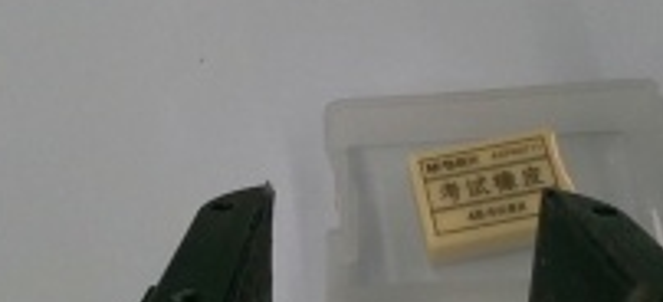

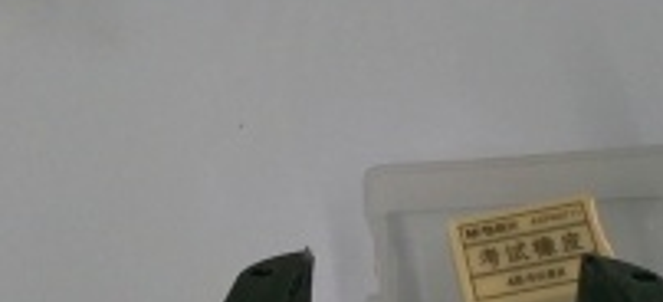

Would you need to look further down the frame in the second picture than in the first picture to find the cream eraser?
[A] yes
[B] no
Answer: [A]
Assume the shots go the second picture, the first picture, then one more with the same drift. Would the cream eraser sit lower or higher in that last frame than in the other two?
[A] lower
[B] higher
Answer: [B]
